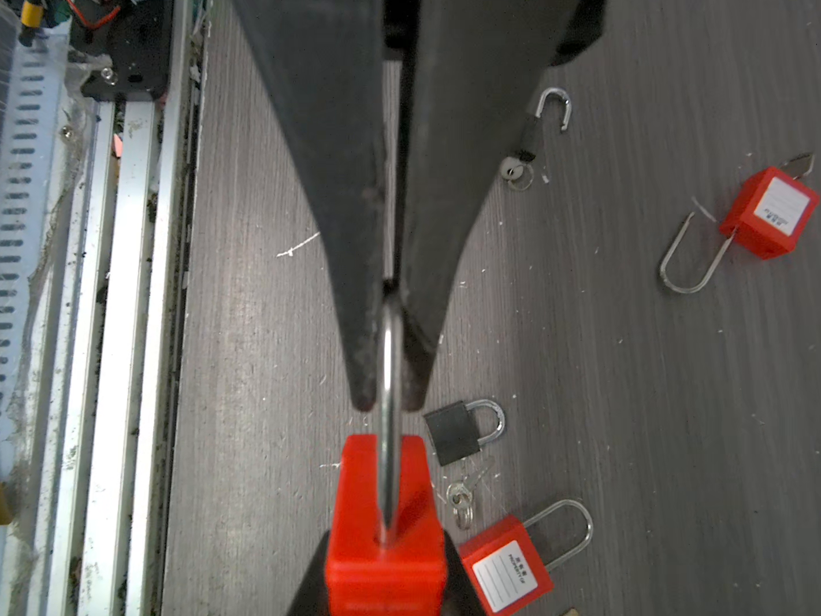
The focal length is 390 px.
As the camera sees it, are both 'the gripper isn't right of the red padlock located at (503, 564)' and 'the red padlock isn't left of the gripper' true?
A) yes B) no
A)
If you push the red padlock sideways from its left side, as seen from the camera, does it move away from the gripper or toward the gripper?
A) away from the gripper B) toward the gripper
A)
